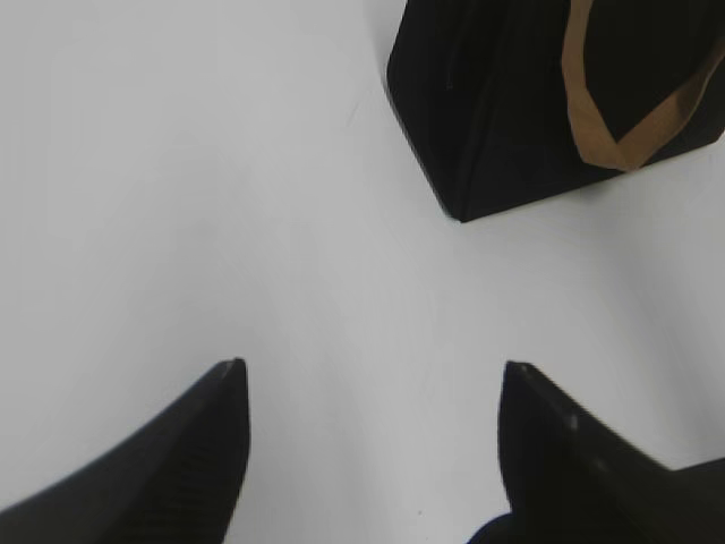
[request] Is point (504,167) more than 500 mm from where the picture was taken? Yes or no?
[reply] No
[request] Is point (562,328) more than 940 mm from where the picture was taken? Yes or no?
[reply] No
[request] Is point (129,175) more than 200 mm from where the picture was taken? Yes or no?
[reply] Yes
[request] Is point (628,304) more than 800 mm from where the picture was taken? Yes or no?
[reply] No
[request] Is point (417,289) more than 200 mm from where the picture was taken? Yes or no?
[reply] Yes
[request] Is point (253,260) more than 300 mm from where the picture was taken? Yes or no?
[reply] Yes
